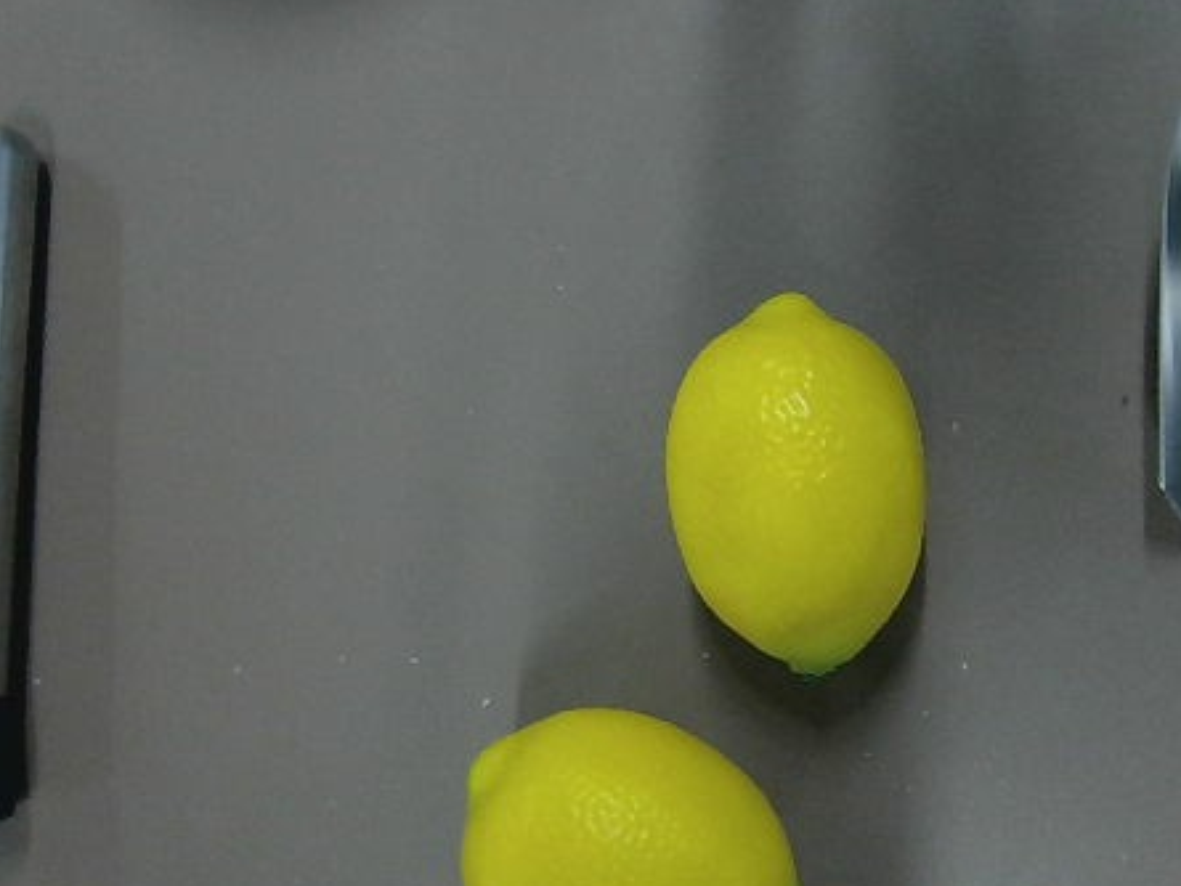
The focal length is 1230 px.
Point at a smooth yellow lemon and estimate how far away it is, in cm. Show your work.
Location: (617, 847)
Edge pixels: (465, 836), (784, 836)
Span in the image = 784 - 465 = 319 px
Real span ≈ 7.6 cm
Distance = focal length * real span / span in the image = 1230 * 7.6 / 319 = 29.3 cm
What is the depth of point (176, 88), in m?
0.389
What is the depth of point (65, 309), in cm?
38.5
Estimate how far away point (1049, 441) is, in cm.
33.3
